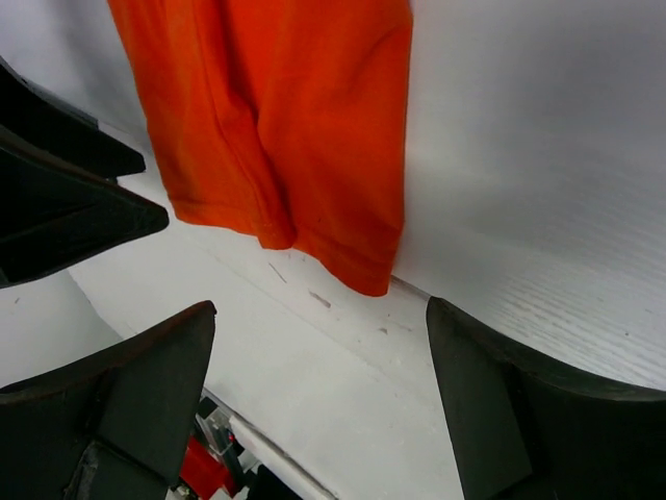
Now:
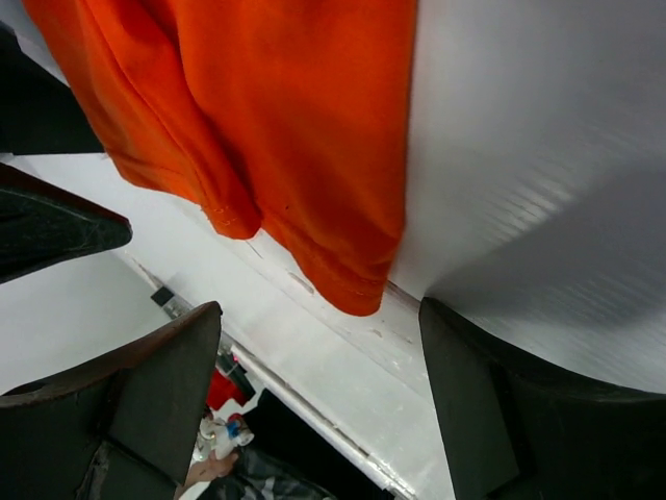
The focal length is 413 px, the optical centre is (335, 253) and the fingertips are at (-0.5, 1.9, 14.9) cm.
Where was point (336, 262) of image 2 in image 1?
[354, 255]
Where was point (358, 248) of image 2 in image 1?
[371, 240]
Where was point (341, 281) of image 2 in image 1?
[358, 269]
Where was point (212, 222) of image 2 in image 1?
[261, 236]
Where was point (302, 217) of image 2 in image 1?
[331, 223]
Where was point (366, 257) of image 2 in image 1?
[377, 246]
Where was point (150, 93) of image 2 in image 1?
[234, 140]
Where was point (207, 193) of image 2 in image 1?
[261, 209]
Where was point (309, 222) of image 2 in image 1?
[336, 226]
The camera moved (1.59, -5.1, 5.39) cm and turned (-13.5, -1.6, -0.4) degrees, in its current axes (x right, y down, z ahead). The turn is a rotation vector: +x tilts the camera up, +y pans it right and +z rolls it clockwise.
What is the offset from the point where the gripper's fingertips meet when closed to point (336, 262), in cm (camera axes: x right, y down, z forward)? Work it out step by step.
Same point in image 1: (354, 255)
Lens distortion: small
Without the rotation = (354, 255) rotated by (13.5, 1.6, 0.4) degrees = (367, 156)
Disparity in y = 156 - 262 = -106 px
Pixels from centre = 156 - 253 = -97 px
Depth = (focal length * move down - pixels from centre * move ahead) / disparity = (413 * (-5.1) - (-97) * 5.39) / (-106) = (-2106.3 - (-522.83)) / (-106) = -1583.47 / (-106) = 14.9 cm
Right of the camera = (x - centre x) * depth / focal length = (336 - 335) * 14.9 / 413 = 0.0 cm
Down from the camera = (y - centre y) * depth / focal length = (262 - 253) * 14.9 / 413 = 0.3 cm
From the fingertips = (right, down, depth) - fingertips = (0.0, 0.3, 14.9) - (-0.5, 1.9, 14.9) = (0.5, -1.6, 0.0) cm
Between the fingers? maybe
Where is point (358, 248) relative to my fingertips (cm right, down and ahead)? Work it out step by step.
Same point in image 1: (371, 240)
Lens distortion: small
Without the rotation = (371, 240) rotated by (13.5, 1.6, 0.4) degrees = (385, 140)
Disparity in y = 140 - 248 = -108 px
Pixels from centre = 140 - 253 = -113 px
Depth = (focal length * move down - pixels from centre * move ahead) / disparity = (413 * (-5.1) - (-113) * 5.39) / (-108) = (-2106.3 - (-609.07)) / (-108) = -1497.23 / (-108) = 13.9 cm
Right of the camera = (x - centre x) * depth / focal length = (358 - 335) * 13.9 / 413 = 0.8 cm
Down from the camera = (y - centre y) * depth / focal length = (248 - 253) * 13.9 / 413 = -0.2 cm
From the fingertips = (right, down, depth) - fingertips = (0.8, -0.2, 13.9) - (-0.5, 1.9, 14.9) = (1.3, -2.1, -1.0) cm
Between the fingers? no
